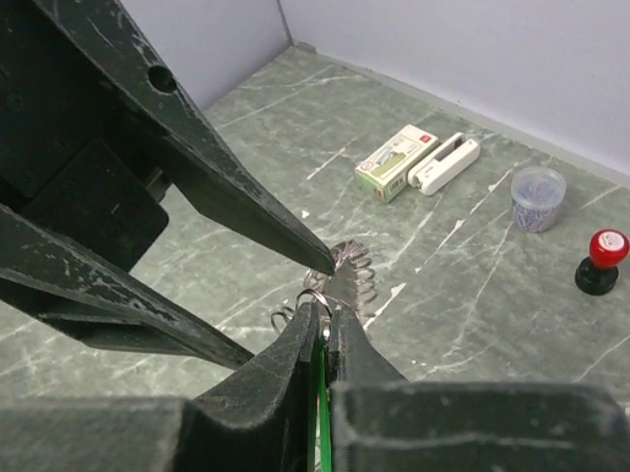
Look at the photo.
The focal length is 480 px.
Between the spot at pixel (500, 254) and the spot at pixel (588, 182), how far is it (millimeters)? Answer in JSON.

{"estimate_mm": 159}

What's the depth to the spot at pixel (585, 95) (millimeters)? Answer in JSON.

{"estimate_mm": 574}

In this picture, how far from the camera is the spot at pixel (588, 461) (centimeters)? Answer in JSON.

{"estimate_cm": 2.9}

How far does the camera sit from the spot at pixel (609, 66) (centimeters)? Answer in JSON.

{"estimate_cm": 52.6}

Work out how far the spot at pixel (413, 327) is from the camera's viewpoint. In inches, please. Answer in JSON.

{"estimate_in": 20.9}

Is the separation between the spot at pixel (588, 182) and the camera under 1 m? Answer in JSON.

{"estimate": true}

